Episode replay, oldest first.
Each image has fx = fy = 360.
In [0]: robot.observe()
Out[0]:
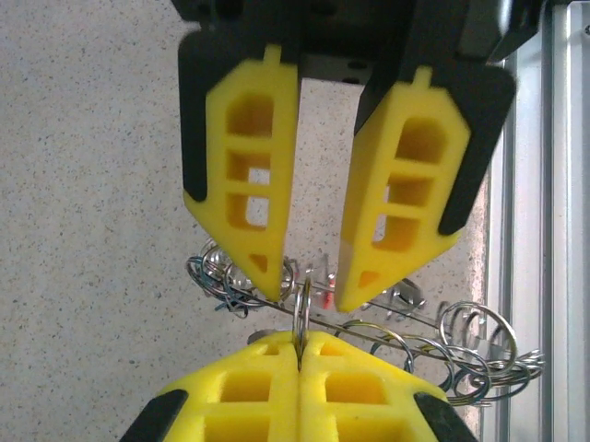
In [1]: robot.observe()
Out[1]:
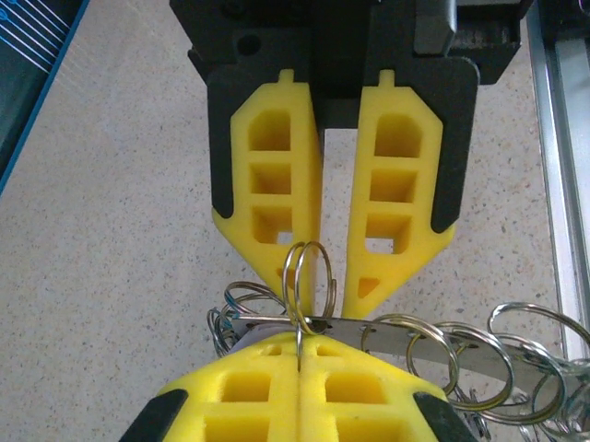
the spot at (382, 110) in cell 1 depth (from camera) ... 0.084 meters.
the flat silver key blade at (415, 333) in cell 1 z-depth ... 0.102 meters.
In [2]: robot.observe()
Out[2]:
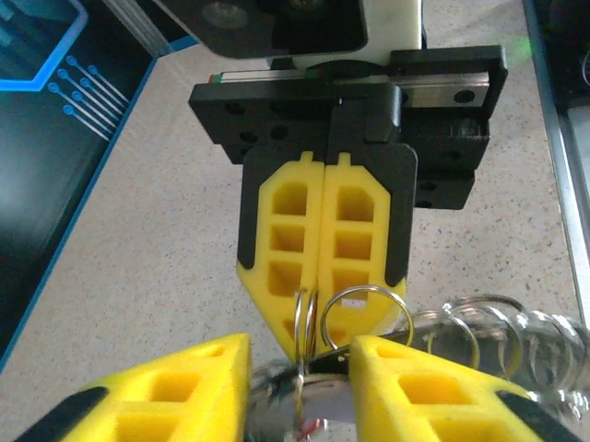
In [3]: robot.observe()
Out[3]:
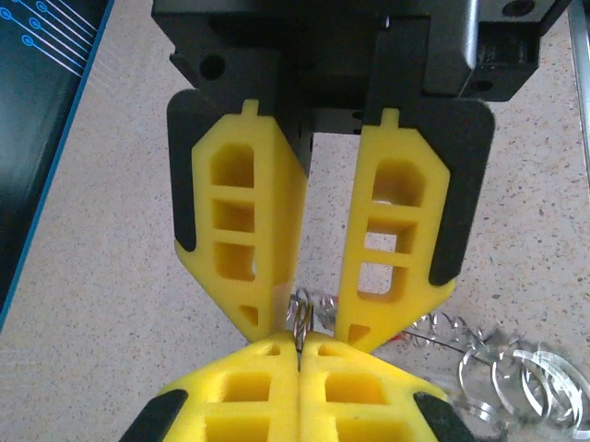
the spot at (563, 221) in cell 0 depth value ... 0.286 meters.
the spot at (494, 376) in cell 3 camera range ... 0.252 meters.
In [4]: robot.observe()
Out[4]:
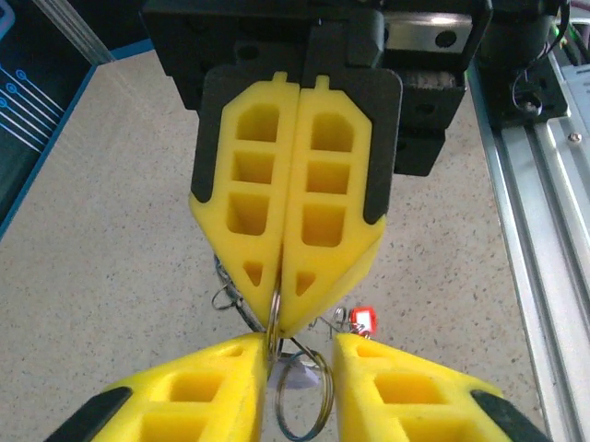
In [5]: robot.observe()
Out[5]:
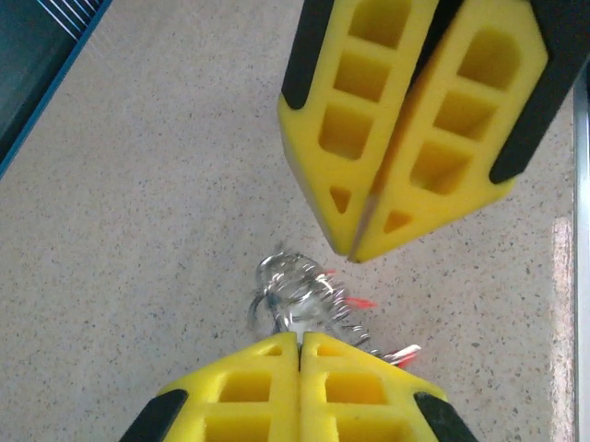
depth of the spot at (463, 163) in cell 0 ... 0.081 meters.
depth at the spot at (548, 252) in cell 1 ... 0.264 meters.
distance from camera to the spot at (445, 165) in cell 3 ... 0.074 meters.
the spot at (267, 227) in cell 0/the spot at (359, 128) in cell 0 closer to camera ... The spot at (267, 227) in cell 0.
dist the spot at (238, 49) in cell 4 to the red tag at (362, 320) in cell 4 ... 0.267 meters.
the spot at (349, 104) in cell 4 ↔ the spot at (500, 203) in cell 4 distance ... 0.304 meters.
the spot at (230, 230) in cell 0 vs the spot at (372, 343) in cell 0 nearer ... The spot at (230, 230) in cell 0.
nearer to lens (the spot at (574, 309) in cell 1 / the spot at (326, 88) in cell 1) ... The spot at (326, 88) in cell 1.
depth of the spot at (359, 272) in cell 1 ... 0.091 meters.
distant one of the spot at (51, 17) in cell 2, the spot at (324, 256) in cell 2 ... The spot at (51, 17) in cell 2.
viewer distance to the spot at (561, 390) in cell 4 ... 0.254 meters.
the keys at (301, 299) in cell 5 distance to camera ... 0.325 meters.
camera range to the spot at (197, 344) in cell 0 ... 0.317 meters.
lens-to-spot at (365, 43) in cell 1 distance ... 0.090 meters.
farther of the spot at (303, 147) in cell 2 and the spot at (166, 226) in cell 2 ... The spot at (166, 226) in cell 2.
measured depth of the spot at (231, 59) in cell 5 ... 0.490 meters.
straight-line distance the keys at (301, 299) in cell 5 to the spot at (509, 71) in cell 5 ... 0.274 meters.
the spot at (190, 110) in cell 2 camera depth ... 0.651 meters.
